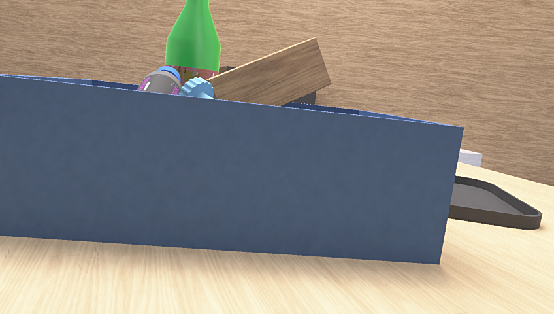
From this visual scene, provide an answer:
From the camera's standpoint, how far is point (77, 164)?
321 millimetres

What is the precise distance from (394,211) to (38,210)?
0.281m

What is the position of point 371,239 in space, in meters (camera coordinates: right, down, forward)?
(0.080, 0.069, 0.358)

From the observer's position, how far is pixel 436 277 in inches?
13.42

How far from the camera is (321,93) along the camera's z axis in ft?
9.631

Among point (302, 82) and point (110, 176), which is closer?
point (110, 176)

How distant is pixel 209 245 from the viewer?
0.343 m

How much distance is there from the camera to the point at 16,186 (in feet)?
1.046

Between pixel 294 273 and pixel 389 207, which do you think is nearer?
pixel 294 273

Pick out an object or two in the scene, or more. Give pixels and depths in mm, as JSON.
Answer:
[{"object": "block", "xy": [275, 76], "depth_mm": 482}]

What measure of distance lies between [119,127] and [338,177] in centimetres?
17.5

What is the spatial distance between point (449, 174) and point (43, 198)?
12.75 inches

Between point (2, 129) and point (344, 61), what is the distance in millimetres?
2724

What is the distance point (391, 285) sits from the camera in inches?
12.40

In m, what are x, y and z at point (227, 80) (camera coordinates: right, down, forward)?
(-0.054, -0.083, 0.462)

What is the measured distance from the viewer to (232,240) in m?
0.345

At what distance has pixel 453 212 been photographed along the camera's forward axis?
53.2cm

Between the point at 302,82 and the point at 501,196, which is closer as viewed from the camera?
the point at 302,82
